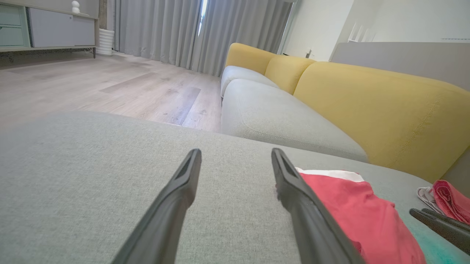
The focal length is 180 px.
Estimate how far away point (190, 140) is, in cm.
35.4
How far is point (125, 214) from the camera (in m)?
0.182
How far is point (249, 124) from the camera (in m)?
0.652
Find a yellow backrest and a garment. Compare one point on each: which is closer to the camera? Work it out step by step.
Yellow backrest: pixel (400, 112), depth ≈ 68.1 cm
Garment: pixel (364, 213), depth ≈ 22.5 cm
Depths: 22.5 < 68.1
Closer: garment
